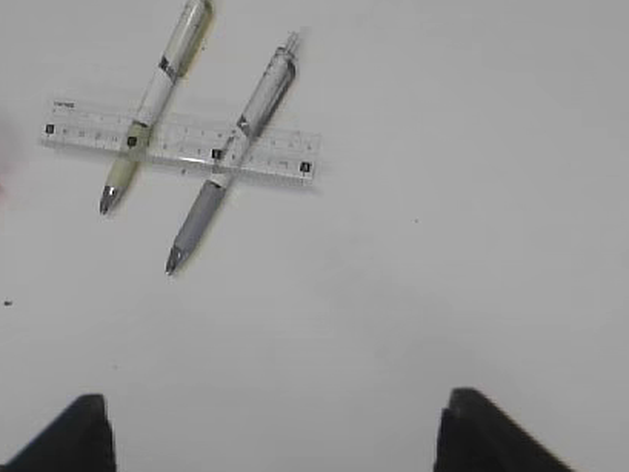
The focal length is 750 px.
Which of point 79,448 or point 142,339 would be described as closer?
point 79,448

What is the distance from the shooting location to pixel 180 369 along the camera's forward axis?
40.1 centimetres

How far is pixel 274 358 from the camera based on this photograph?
0.40 meters

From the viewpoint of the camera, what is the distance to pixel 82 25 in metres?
0.45

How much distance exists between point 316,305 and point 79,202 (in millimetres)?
150

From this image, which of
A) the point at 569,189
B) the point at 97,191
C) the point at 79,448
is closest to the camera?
the point at 79,448

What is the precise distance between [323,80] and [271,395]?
0.568 feet

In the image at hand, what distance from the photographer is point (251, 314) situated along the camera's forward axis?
0.40m

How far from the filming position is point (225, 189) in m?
0.41

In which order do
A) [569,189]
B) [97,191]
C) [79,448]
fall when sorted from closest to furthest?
1. [79,448]
2. [569,189]
3. [97,191]

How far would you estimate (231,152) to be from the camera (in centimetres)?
40.9

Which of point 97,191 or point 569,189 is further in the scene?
point 97,191

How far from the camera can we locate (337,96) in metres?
0.41

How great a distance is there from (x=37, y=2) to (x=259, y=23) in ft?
0.46

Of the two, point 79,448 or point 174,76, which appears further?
point 174,76

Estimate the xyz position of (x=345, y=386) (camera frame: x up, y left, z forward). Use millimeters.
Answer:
(-77, -16, 386)

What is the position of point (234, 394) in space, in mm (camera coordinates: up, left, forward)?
(-84, 42, 394)

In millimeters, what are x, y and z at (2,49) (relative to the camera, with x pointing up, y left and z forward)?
(112, 189, 453)

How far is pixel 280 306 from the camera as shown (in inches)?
15.71

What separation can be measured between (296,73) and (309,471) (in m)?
0.21

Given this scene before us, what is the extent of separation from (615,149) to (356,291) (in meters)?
0.15

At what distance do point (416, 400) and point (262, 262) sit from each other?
108 millimetres

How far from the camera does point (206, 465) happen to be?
0.39 m
